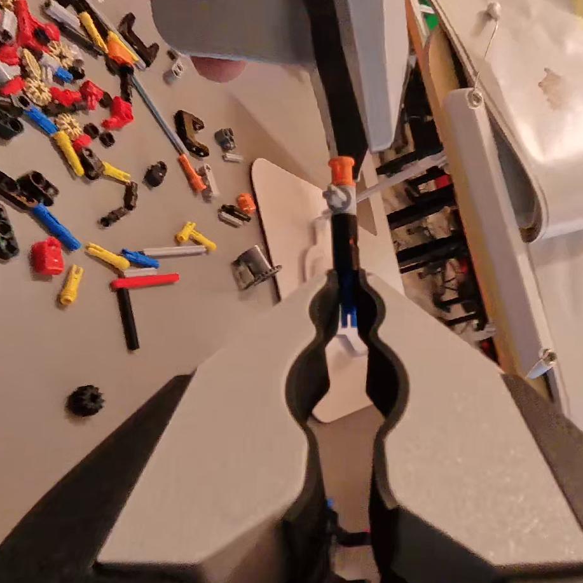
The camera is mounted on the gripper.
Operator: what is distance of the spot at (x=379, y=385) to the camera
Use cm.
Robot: 10.3
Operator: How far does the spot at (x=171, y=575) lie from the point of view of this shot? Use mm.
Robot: 63
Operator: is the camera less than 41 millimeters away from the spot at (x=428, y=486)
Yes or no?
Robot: No
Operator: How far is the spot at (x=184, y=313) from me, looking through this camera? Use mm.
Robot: 305
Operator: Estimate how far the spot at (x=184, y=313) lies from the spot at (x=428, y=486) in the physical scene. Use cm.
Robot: 24.8
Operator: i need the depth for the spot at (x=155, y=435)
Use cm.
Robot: 8.3
